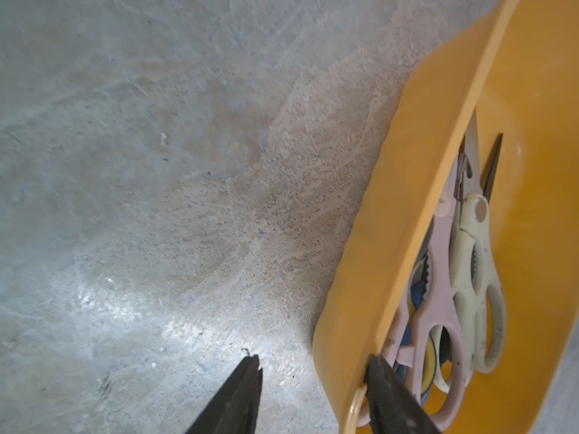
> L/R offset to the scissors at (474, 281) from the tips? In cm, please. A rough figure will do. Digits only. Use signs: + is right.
+11
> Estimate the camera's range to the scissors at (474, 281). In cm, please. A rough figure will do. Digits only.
16
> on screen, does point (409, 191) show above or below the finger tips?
above
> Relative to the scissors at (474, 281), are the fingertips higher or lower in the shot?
lower
